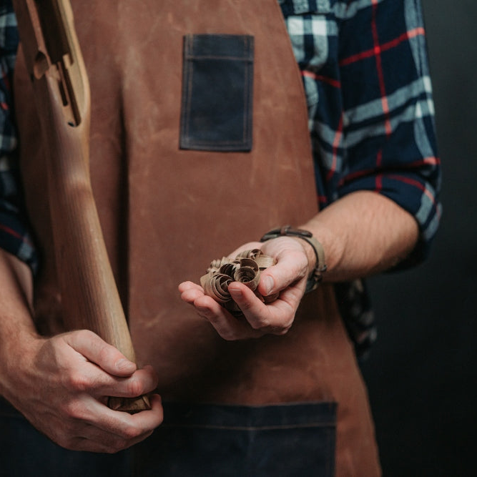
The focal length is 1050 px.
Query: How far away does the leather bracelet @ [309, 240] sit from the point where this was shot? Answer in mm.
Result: Around 1223 millimetres
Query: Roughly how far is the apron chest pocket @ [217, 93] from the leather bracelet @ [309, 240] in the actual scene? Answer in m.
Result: Around 0.234 metres
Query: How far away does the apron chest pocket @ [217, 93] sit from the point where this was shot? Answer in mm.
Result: Around 1323 millimetres
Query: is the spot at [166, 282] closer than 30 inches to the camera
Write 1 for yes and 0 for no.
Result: 0
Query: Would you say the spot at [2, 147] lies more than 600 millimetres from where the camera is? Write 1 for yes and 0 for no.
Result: 1
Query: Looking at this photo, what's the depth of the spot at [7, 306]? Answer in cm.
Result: Around 129.4 centimetres
